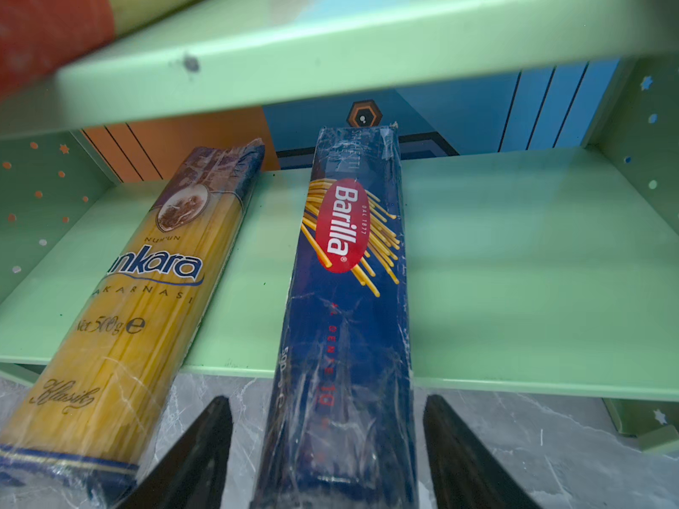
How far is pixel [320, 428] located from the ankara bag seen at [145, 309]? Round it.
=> It comes to 13 centimetres.
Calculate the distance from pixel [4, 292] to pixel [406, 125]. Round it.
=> Approximately 45 centimetres.
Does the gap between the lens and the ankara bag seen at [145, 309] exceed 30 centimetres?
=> No
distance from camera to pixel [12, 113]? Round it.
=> It's about 6 centimetres away.
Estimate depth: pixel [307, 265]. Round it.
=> Roughly 16 centimetres.
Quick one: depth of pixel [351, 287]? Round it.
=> 14 centimetres from the camera.
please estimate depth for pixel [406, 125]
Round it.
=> Its depth is about 39 centimetres.
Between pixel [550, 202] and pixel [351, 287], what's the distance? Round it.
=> Straight line: 18 centimetres.
